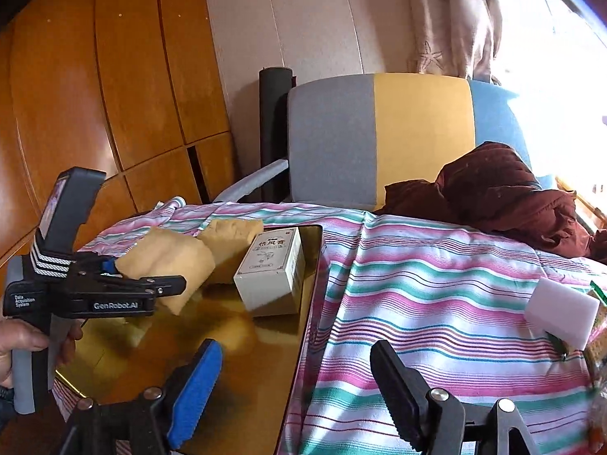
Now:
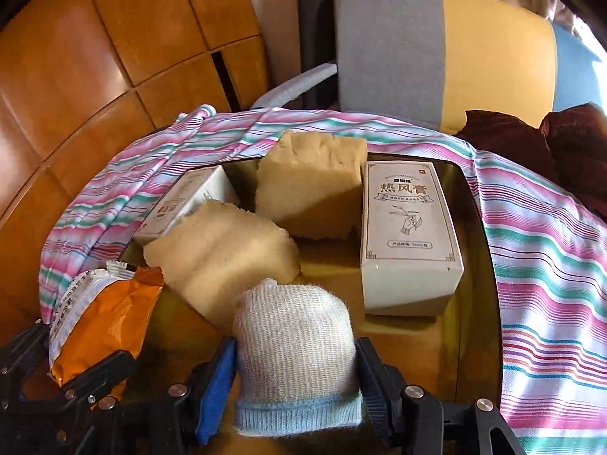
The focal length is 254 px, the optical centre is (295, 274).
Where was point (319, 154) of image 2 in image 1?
[230, 231]
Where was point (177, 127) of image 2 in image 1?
[154, 213]
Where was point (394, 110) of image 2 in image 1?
[336, 196]
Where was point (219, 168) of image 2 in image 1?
hidden
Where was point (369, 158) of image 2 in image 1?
[264, 231]
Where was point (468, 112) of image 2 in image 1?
[387, 187]
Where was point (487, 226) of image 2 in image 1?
[358, 265]
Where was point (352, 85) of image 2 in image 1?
[301, 177]
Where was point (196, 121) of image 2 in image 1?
[169, 210]
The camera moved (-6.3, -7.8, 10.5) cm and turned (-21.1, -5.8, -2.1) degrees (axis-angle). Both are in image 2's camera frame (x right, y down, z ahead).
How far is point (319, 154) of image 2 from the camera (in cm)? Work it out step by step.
Match in image 1: (230, 231)
Lens distortion: too large to triangulate
Depth ≈ 16.0 cm
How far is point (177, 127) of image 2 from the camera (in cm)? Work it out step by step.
Match in image 1: (154, 213)
Lens distortion: too large to triangulate
Depth ≈ 46.7 cm
